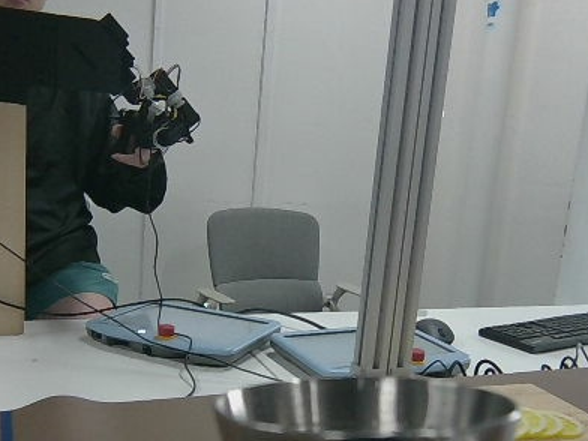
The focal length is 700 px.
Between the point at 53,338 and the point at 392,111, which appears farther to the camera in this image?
the point at 53,338

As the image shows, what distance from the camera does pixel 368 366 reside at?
77.0 cm

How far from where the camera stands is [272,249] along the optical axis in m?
2.445

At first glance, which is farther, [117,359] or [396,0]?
[117,359]

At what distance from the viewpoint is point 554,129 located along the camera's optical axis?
2614 millimetres

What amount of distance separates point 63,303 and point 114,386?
47.0cm

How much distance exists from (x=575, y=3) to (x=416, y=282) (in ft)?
7.072

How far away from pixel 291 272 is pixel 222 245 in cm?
29.4

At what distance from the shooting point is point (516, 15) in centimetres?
274.9

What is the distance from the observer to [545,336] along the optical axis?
56.22 inches

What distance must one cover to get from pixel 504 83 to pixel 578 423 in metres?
2.295

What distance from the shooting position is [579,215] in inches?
101.30

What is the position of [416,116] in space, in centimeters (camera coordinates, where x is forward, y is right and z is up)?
(75.1, 13.0, 11.0)

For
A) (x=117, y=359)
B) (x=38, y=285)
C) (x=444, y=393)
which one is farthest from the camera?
(x=38, y=285)

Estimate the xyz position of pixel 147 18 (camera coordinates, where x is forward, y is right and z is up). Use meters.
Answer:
(2.521, -0.513, 0.706)

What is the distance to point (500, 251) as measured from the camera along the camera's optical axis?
110.92 inches

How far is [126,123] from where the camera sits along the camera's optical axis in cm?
129.4

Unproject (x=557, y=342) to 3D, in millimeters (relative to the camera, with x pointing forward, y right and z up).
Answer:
(1400, 535, -248)

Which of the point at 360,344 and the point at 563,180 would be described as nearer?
the point at 360,344

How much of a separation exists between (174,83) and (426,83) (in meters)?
0.688

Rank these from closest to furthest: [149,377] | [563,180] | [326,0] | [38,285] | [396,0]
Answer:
[396,0] → [149,377] → [38,285] → [563,180] → [326,0]

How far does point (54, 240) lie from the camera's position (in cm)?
148.9

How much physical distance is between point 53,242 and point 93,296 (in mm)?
145
